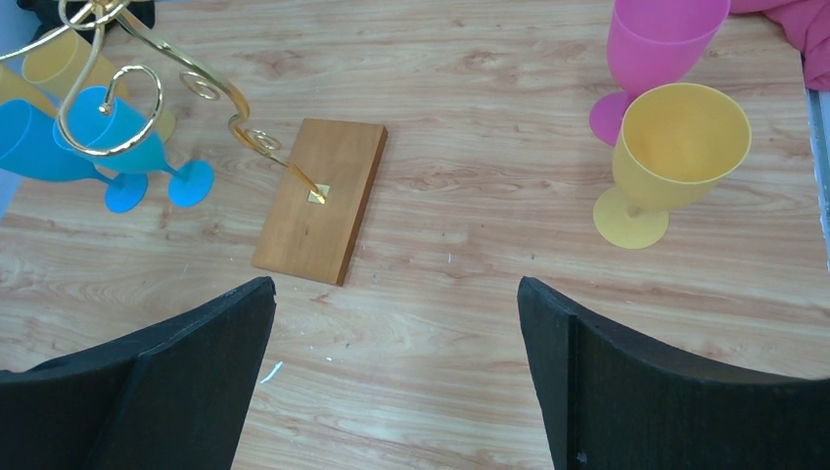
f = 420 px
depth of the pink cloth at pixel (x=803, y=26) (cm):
45
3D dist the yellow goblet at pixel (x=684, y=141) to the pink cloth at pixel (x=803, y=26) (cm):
27
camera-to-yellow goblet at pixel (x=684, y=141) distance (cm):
35
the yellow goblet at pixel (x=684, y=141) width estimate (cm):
8
